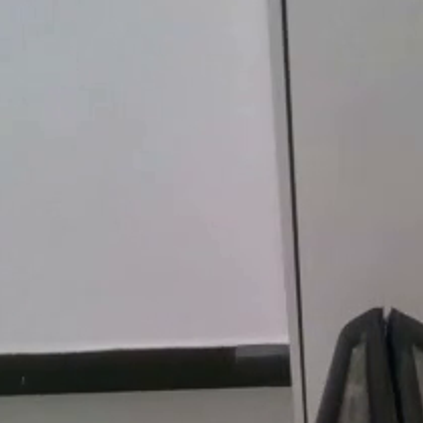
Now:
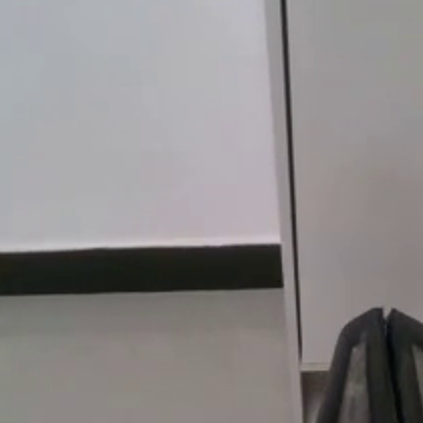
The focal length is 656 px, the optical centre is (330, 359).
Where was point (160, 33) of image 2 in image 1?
[184, 161]
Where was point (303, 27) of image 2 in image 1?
[306, 149]
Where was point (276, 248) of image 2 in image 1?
[284, 348]
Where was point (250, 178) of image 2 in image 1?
[261, 284]
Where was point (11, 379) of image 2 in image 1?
out of view
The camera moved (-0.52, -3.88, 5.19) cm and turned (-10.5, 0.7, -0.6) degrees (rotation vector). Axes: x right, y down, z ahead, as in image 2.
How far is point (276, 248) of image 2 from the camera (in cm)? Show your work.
In image 1: (284, 348)
Lens distortion: small
With the camera's turn undone = (284, 348) rotated by (10.5, -0.7, 0.6) degrees = (276, 225)
Shift in y = 225 - 248 = -23 px
Pixels from centre = 225 - 359 = -134 px
Depth = (focal length * move down - pixels from centre * move ahead) / shift = (656 * (-3.88) - (-134) * 5.19) / (-23) = (-2545.28 - (-695.46)) / (-23) = -1849.82 / (-23) = 80.4 cm
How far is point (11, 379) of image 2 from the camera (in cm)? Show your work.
In image 1: out of view, so can't triangulate
Depth by eye: about 77.0 cm
